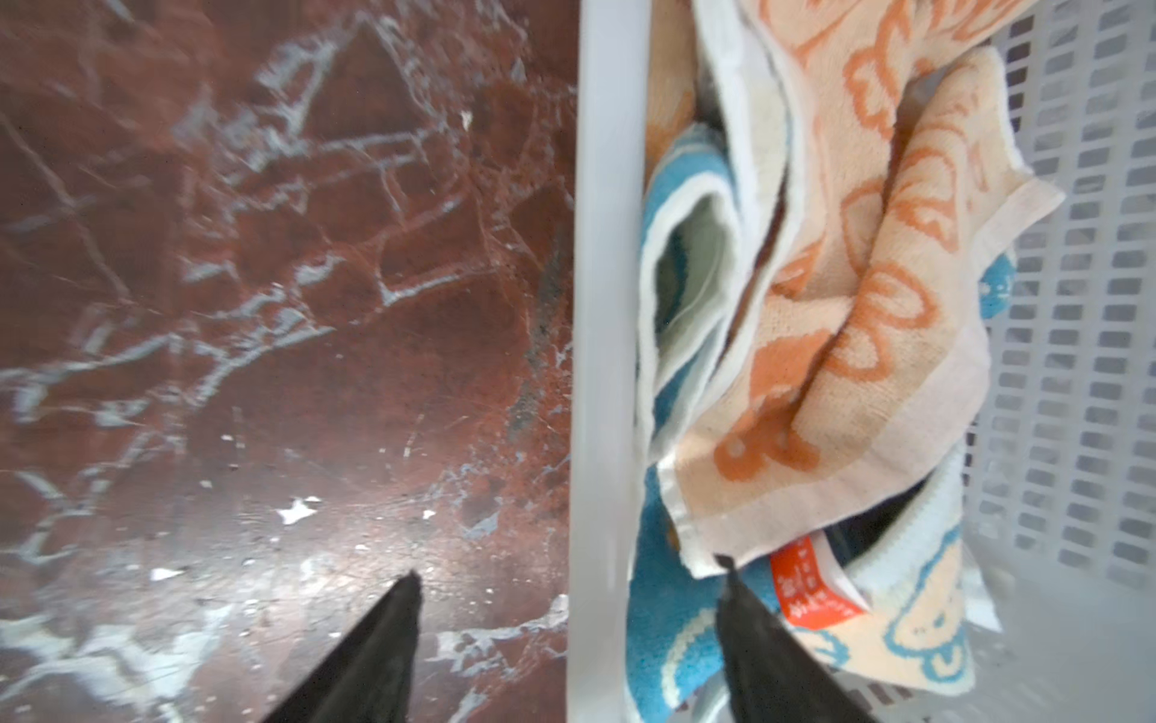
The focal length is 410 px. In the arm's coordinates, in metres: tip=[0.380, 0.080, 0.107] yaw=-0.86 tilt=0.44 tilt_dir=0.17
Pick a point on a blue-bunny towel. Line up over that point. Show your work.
Blue-bunny towel: at (920, 632)
Spot straight below the gripper: (558, 596)
Error right in the image ~ 0.119 m
Error up in the image ~ -0.032 m
Image right, in the arm's axes = (cos(yaw), sin(yaw)) = (cos(-0.86), sin(-0.86)) = (0.652, -0.758)
Image up, in the arm's axes = (-sin(yaw), cos(yaw)) = (0.758, 0.652)
Move = error right * image right + error up * image up = 0.119 * (0.652, -0.758) + (-0.032) * (0.758, 0.652) = (0.053, -0.111) m
Goal = tip + move = (0.380, 0.080) + (0.053, -0.111) = (0.433, -0.031) m
Distance to move = sqrt(0.053**2 + (-0.111)**2) = 0.123 m
Lined up before the move (within 0.02 m)? 0.123 >= 0.02, so no
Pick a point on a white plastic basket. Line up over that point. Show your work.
White plastic basket: at (601, 319)
Spot straight below the gripper: (558, 596)
Error right in the image ~ 0.005 m
Error up in the image ~ 0.060 m
Image right, in the arm's axes = (cos(yaw), sin(yaw)) = (cos(-0.86), sin(-0.86)) = (0.652, -0.758)
Image up, in the arm's axes = (-sin(yaw), cos(yaw)) = (0.758, 0.652)
Move = error right * image right + error up * image up = 0.005 * (0.652, -0.758) + 0.060 * (0.758, 0.652) = (0.049, 0.035) m
Goal = tip + move = (0.380, 0.080) + (0.049, 0.035) = (0.429, 0.115) m
Distance to move = sqrt(0.049**2 + 0.035**2) = 0.060 m
Lined up before the move (within 0.02 m)? 0.060 >= 0.02, so no
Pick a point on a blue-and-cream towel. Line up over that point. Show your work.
Blue-and-cream towel: at (662, 626)
Spot straight below the gripper: (558, 596)
Error right in the image ~ 0.038 m
Error up in the image ~ -0.028 m
Image right, in the arm's axes = (cos(yaw), sin(yaw)) = (cos(-0.86), sin(-0.86)) = (0.652, -0.758)
Image up, in the arm's axes = (-sin(yaw), cos(yaw)) = (0.758, 0.652)
Move = error right * image right + error up * image up = 0.038 * (0.652, -0.758) + (-0.028) * (0.758, 0.652) = (0.004, -0.047) m
Goal = tip + move = (0.380, 0.080) + (0.004, -0.047) = (0.384, 0.033) m
Distance to move = sqrt(0.004**2 + (-0.047)**2) = 0.047 m
Lined up before the move (within 0.02 m)? 0.047 >= 0.02, so no
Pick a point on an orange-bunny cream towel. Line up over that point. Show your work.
Orange-bunny cream towel: at (876, 312)
Spot straight below the gripper: (558, 596)
Error right in the image ~ 0.107 m
Error up in the image ~ 0.063 m
Image right, in the arm's axes = (cos(yaw), sin(yaw)) = (cos(-0.86), sin(-0.86)) = (0.652, -0.758)
Image up, in the arm's axes = (-sin(yaw), cos(yaw)) = (0.758, 0.652)
Move = error right * image right + error up * image up = 0.107 * (0.652, -0.758) + 0.063 * (0.758, 0.652) = (0.118, -0.040) m
Goal = tip + move = (0.380, 0.080) + (0.118, -0.040) = (0.498, 0.040) m
Distance to move = sqrt(0.118**2 + (-0.040)**2) = 0.125 m
Lined up before the move (within 0.02 m)? 0.125 >= 0.02, so no
